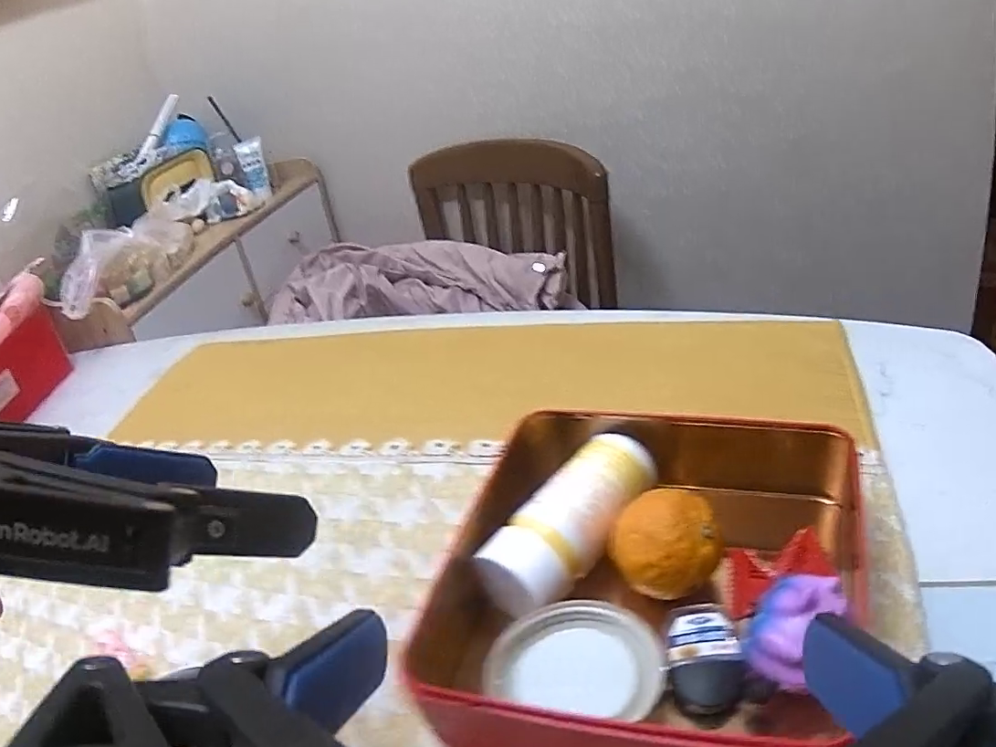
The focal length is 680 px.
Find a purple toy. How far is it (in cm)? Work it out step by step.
Position in the image: (792, 602)
Opposite edges: (765, 676), (817, 576)
Apparent size = sqrt((817 - 765)^2 + (676 - 576)^2) = 113 px
True size ≈ 4.7 cm
Distance from the camera = focal length * true size / apparent size = 680 * 4.7 / 113 = 28.3 cm
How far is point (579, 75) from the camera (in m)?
1.04
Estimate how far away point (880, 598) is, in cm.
32.7
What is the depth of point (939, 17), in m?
0.86
